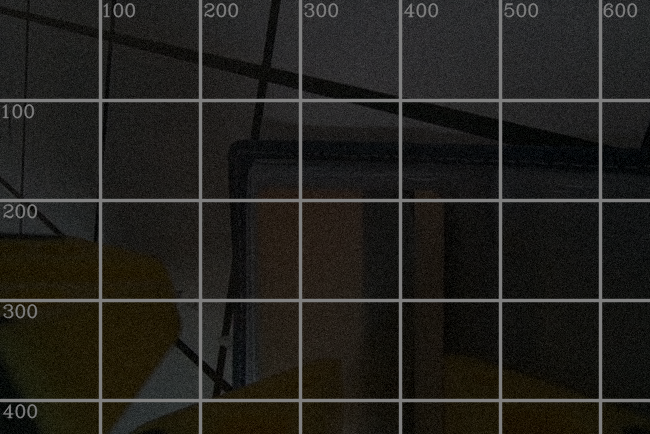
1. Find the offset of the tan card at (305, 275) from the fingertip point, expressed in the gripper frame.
Along the gripper's own axes, the tan card at (305, 275) is offset from the fingertips by 2.0 centimeters to the left, 0.9 centimeters up and 2.3 centimeters forward.
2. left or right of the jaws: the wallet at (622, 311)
With the gripper as reference, the wallet at (622, 311) sits to the right.
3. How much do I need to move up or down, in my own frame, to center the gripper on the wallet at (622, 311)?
In the gripper's own frame, the wallet at (622, 311)'s up/down displacement from the approach line is 2.3 centimeters up.
